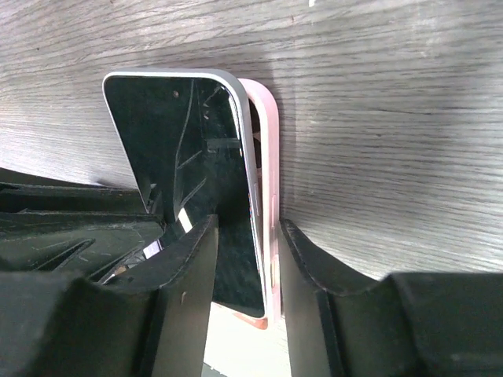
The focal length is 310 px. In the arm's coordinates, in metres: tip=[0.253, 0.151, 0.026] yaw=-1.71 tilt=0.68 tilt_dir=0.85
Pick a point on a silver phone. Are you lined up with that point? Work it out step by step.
Silver phone: at (182, 121)
Going straight down, the gripper lands at: (246, 225)
Error right in the picture ~ -0.023 m
Error up in the picture ~ 0.051 m
Picture right, in the arm's axes = (cos(yaw), sin(yaw)) = (cos(-1.71), sin(-1.71)) = (-0.139, -0.990)
Picture up, in the arm's axes = (-sin(yaw), cos(yaw)) = (0.990, -0.139)
Move = error right * picture right + error up * picture up = -0.023 * (-0.139, -0.990) + 0.051 * (0.990, -0.139) = (0.054, 0.016) m
Goal = tip + move = (0.253, 0.151) + (0.054, 0.016) = (0.307, 0.167) m
Length of the move = sqrt(0.054**2 + 0.016**2) = 0.056 m
Lined up (within 0.02 m)? 0.056 >= 0.02, so no
